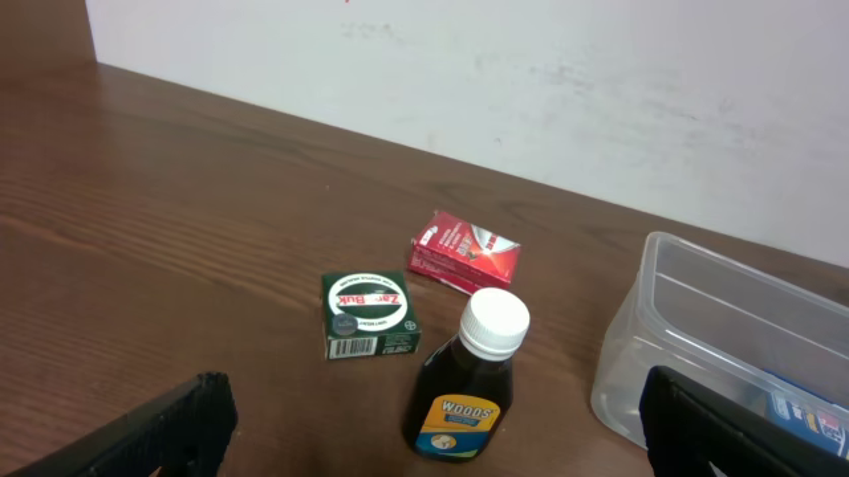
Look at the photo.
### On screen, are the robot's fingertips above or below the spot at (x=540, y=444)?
Above.

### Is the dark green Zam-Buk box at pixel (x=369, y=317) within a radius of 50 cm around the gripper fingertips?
Yes.

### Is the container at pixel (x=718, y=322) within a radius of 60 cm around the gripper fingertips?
Yes.

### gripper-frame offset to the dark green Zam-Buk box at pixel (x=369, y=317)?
Left 3.9 cm, then down 10.4 cm, then forward 16.9 cm.

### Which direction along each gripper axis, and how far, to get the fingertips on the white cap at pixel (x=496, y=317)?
Right 3.2 cm, then down 4.5 cm, then forward 8.9 cm.

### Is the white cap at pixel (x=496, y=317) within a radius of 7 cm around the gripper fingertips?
No.

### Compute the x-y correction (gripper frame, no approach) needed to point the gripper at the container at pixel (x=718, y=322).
Right 21.2 cm, then down 11.9 cm.

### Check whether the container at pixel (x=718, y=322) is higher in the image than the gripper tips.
Yes.

